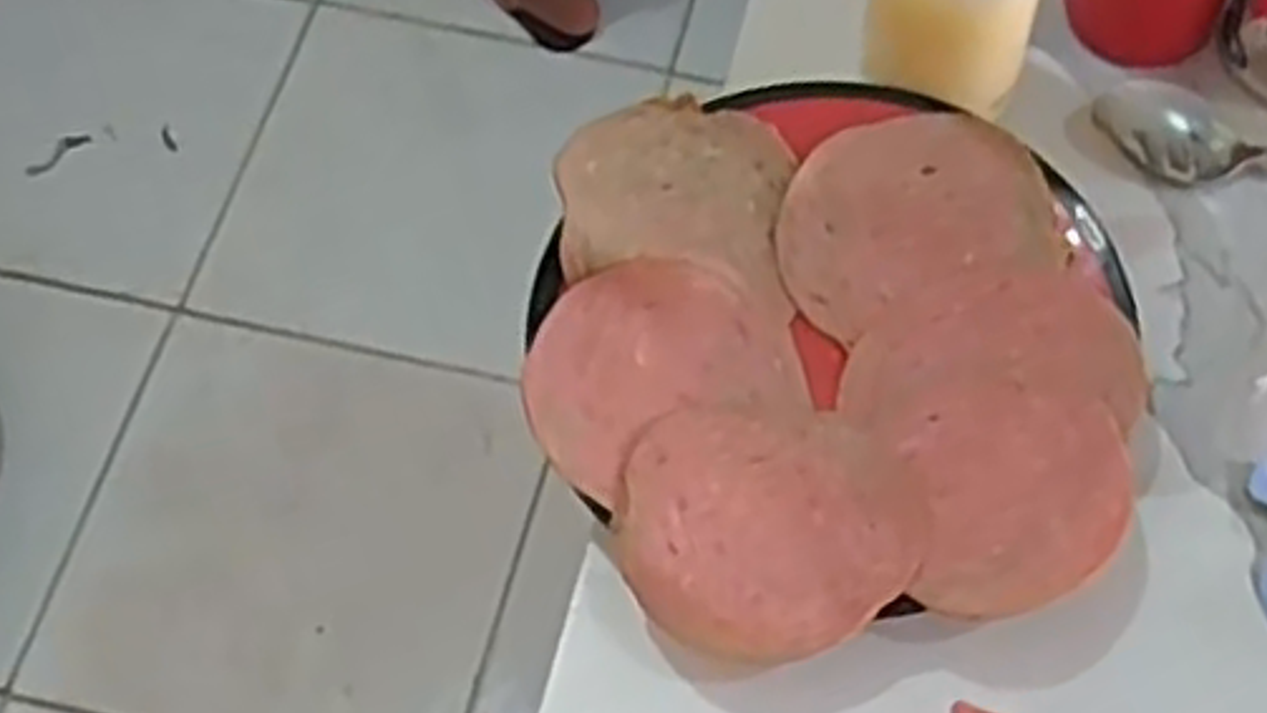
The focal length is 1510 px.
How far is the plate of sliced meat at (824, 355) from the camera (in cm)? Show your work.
Endpoints: (932, 97), (606, 527)
True span ≈ 19.6 cm
Apparent span = sqrt((932 - 606)^2 + (527 - 97)^2) = 540 px
Depth = focal length * true span / apparent span = 1510 * 19.6 / 540 = 54.8 cm
